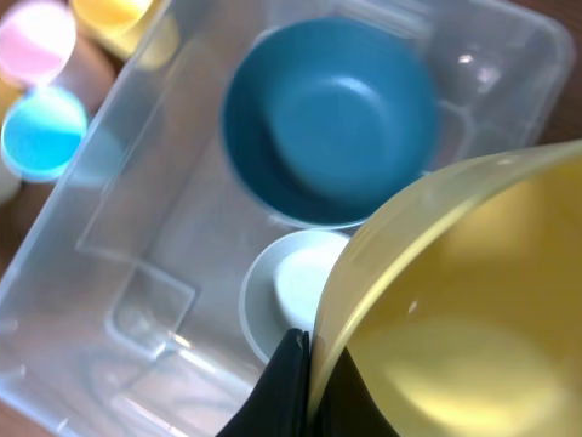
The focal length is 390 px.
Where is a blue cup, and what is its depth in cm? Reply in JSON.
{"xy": [46, 119], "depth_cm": 34.9}
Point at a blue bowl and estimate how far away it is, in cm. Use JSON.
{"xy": [331, 111], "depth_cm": 33.5}
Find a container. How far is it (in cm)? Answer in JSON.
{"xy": [108, 347], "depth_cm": 38.8}
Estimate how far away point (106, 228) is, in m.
0.403
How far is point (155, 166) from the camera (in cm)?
40.2
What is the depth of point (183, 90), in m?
0.332
